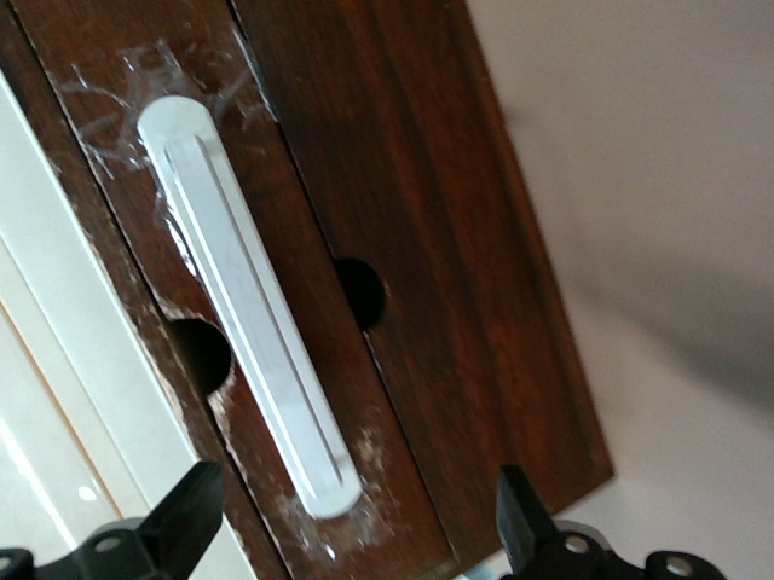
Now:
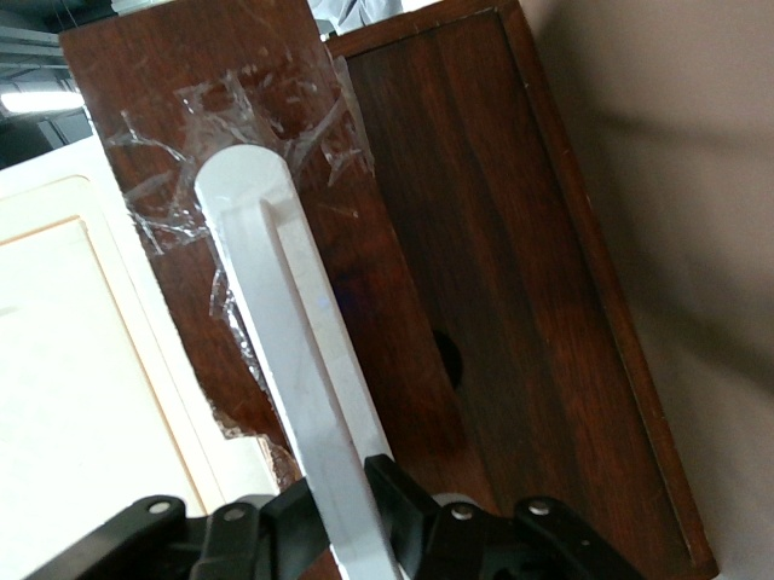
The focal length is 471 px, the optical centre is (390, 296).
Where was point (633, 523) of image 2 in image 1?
[548, 442]
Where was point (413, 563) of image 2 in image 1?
on the gripper
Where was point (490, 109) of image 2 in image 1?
[411, 26]
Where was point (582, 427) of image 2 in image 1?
[503, 353]
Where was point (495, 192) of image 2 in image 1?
[417, 115]
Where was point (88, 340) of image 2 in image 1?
out of view
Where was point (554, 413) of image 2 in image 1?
[478, 341]
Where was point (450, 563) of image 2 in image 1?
on the gripper
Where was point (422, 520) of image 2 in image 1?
on the gripper
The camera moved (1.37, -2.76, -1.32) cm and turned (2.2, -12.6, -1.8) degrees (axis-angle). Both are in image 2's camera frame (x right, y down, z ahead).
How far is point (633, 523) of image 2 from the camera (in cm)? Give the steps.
Match in image 1: (548, 442)
Lens distortion: small
With the camera's turn undone = (548, 442) rotated by (-2.2, 12.6, 1.8) degrees = (672, 486)
Disparity in x = 672 - 633 = 39 px
Pixels from centre = 672 - 390 = 282 px
Depth = (focal length × move right - pixels from centre × move ahead) / disparity = (471 × 1.37 - 282 × (-1.32)) / 39 = (645.27 - (-372.24)) / 39 = 1017.51 / 39 = 26.1 cm
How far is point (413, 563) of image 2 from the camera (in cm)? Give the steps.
Match in image 1: it moves with the camera, so can't triangulate
Depth by eye ≈ 8.7 cm
